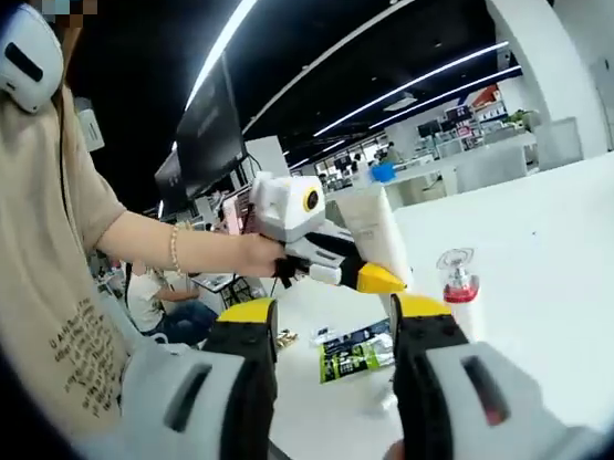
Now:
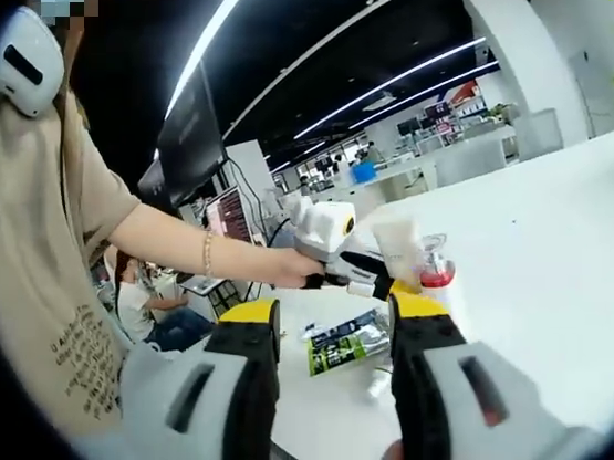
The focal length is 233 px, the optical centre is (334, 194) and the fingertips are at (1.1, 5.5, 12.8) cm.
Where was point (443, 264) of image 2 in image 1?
[468, 280]
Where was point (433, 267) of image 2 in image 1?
[458, 282]
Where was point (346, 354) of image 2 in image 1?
[359, 362]
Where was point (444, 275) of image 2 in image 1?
[468, 291]
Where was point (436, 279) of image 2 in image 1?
[461, 294]
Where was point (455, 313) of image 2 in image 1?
[476, 329]
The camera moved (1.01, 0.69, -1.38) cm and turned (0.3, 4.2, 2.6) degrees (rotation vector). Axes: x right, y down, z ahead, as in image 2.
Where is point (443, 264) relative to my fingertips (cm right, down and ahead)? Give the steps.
In image 1: (468, 280)
Lens distortion: too large to triangulate
Depth by eye ≈ 22.5 cm
Right of the camera ≈ 11.8 cm
Down from the camera ≈ 7.6 cm
Offset = (right, down, depth) - fingertips = (11.8, 7.6, 22.5) - (1.1, 5.5, 12.8) = (10.7, 2.1, 9.7) cm
If I closed now, would that point be between the fingertips? no
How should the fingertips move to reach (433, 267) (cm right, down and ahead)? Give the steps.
In image 1: (458, 282)
Lens distortion: too large to triangulate
Depth by eye ≈ 22.7 cm
Right of the camera ≈ 10.7 cm
Down from the camera ≈ 7.8 cm
Offset = (right, down, depth) - fingertips = (10.7, 7.8, 22.7) - (1.1, 5.5, 12.8) = (9.6, 2.3, 9.9) cm
If I closed now, would that point be between the fingertips? no
